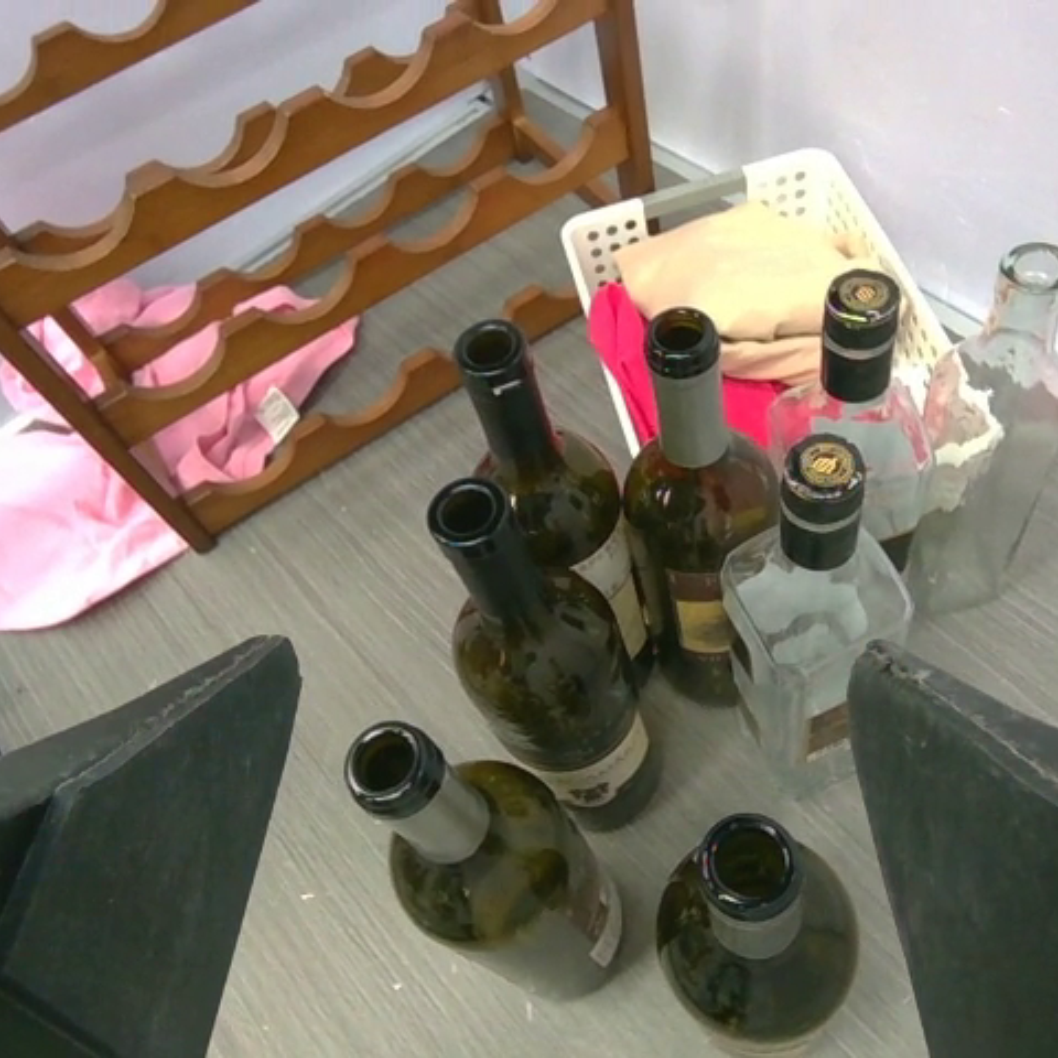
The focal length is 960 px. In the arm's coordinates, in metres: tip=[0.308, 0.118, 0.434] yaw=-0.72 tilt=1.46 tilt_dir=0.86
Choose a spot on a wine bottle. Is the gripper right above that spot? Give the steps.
Wine bottle: pixel (538, 651)
Going straight down, the gripper lands at: (660, 949)
Gap right in the image: about -0.043 m
Gap up in the image: about 0.111 m
Image right, in the arm's axes = (cos(yaw), sin(yaw)) = (cos(-0.72), sin(-0.72)) = (0.752, -0.659)
Image up, in the arm's axes = (-sin(yaw), cos(yaw)) = (0.659, 0.752)
Move = gap right * image right + gap up * image up = -0.043 * (0.752, -0.659) + 0.111 * (0.659, 0.752) = (0.041, 0.112) m
Target = tip + move = (0.308, 0.118) + (0.041, 0.112) = (0.349, 0.230) m
Length of the move = sqrt(0.041^2 + 0.112^2) = 0.119 m
Lined up (within 0.02 m)? 0.119 >= 0.02, so no
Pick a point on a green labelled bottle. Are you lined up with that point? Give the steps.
Green labelled bottle: pixel (545, 463)
Going straight down, the gripper lands at: (660, 949)
Gap right in the image: about -0.038 m
Gap up in the image: about 0.192 m
Image right, in the arm's axes = (cos(yaw), sin(yaw)) = (cos(-0.72), sin(-0.72)) = (0.752, -0.659)
Image up, in the arm's axes = (-sin(yaw), cos(yaw)) = (0.659, 0.752)
Move = gap right * image right + gap up * image up = -0.038 * (0.752, -0.659) + 0.192 * (0.659, 0.752) = (0.098, 0.169) m
Target = tip + move = (0.308, 0.118) + (0.098, 0.169) = (0.406, 0.287) m
Length of the move = sqrt(0.098^2 + 0.169^2) = 0.195 m
Lined up (within 0.02 m)? 0.195 >= 0.02, so no
